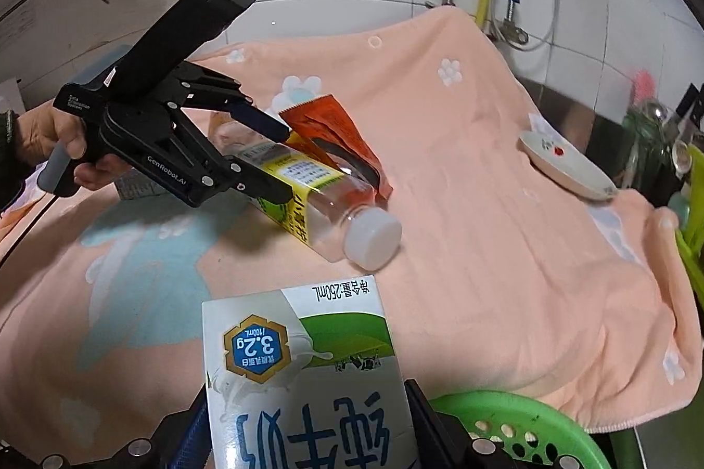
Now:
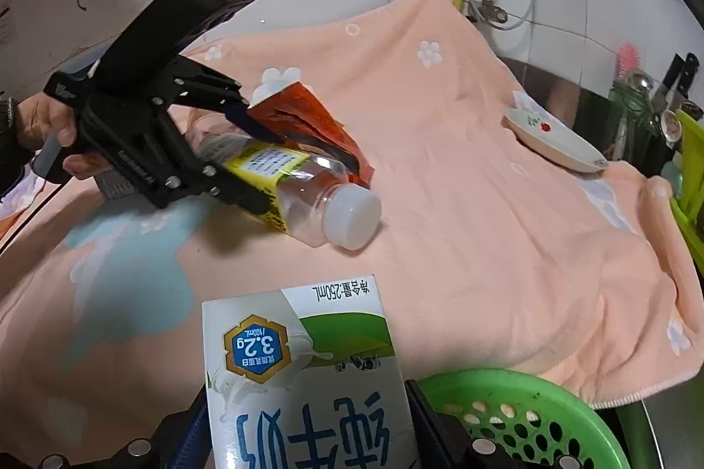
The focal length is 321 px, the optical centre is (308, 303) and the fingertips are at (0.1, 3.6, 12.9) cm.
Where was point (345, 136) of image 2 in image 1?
[369, 151]
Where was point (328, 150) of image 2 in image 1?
[351, 162]
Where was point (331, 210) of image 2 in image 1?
[354, 230]
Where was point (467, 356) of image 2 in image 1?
[473, 379]
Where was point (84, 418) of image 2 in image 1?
[96, 420]
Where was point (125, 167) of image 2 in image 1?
[153, 169]
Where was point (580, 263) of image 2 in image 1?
[585, 293]
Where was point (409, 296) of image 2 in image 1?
[423, 320]
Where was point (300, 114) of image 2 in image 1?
[329, 124]
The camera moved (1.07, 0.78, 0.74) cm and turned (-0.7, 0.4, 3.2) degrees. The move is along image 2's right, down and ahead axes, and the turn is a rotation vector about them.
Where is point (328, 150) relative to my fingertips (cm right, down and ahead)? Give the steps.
In image 1: (351, 162)
Lens distortion: too large to triangulate
Depth by eye ~ 22.4 cm
Right of the camera ~ 1.5 cm
Down from the camera ~ -11.6 cm
Offset = (right, down, depth) - fingertips = (1.5, -11.6, 22.4) - (0.1, 3.6, 12.9) = (1.4, -15.2, 9.5) cm
Between the fingers? no
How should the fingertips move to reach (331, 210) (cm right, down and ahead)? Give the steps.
In image 1: (354, 230)
Lens distortion: small
Corrected for the turn = (354, 230) rotated by (0.7, -0.4, -3.2) degrees = (348, 224)
Shift in x = 348 - 331 = 17 px
Pixels from centre = 348 - 308 = 40 px
Depth = (focal length * move right - pixels from centre * move ahead) / shift = (321 * 1.07 - 40 * 0.74) / 17 = (343.47 - 29.6) / 17 = 313.87 / 17 = 18.5 cm
Right of the camera ~ 1.3 cm
Down from the camera ~ -5.5 cm
Offset = (right, down, depth) - fingertips = (1.3, -5.5, 18.5) - (0.1, 3.6, 12.9) = (1.2, -9.1, 5.6) cm
Between the fingers? no
